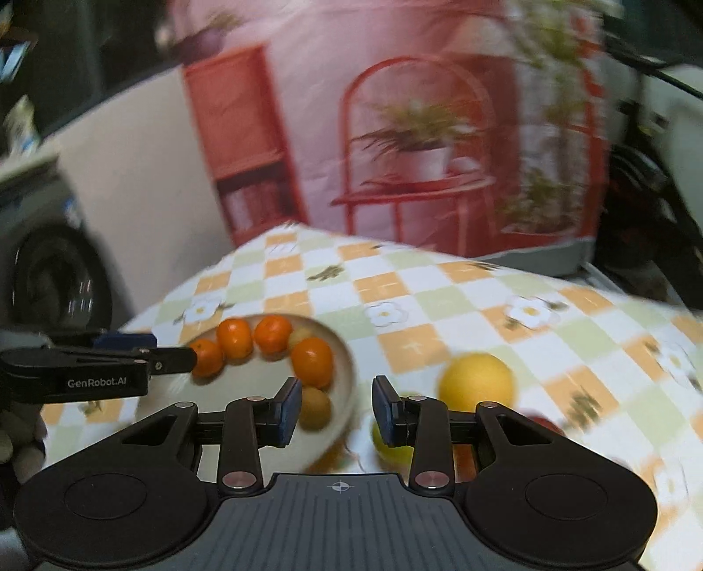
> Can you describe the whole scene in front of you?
I'm looking across a table covered with a checked, flowered cloth, with my black gripper in the foreground. A round plate on the left holds several orange fruits and a brown one, and more fruit sits on the cloth behind my gripper. In the background there is a pink backdrop showing a red chair with a potted plant on it.
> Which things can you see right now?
I can see a plate of fruit, a yellow round fruit, a yellow-green fruit, a checked tablecloth, a potted plant on a red chair, and my black gripper.
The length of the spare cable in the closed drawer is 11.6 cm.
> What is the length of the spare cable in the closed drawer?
The spare cable in the closed drawer is 11.6 cm long.
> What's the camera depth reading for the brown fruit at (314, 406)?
From the lens, the brown fruit at (314, 406) is about 22.2 centimeters away.
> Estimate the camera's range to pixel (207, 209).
Looking through the camera, pixel (207, 209) is about 105.8 centimeters away.
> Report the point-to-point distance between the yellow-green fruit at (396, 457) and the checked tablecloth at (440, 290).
Measured point to point, the yellow-green fruit at (396, 457) and the checked tablecloth at (440, 290) are 21.9 centimeters apart.
